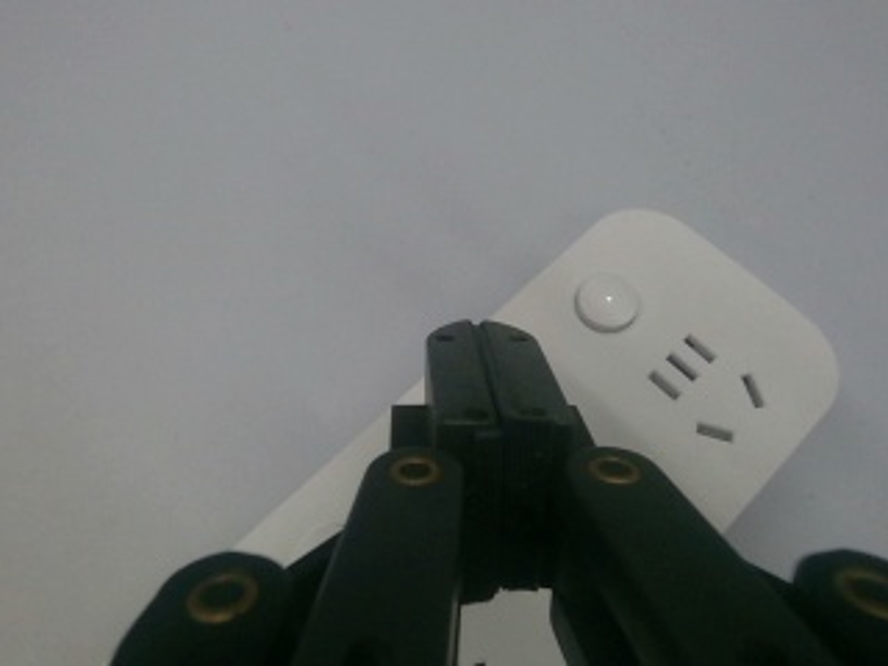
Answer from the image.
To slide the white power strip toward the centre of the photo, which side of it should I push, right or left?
right

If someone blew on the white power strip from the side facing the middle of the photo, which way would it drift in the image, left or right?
right

